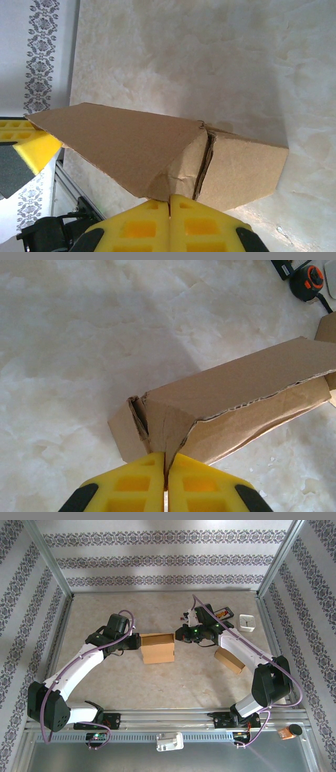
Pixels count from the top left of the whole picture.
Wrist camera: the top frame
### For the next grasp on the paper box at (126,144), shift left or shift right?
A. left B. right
A

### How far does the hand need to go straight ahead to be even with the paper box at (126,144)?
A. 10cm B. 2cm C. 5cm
B

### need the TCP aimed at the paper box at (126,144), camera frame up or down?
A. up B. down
A

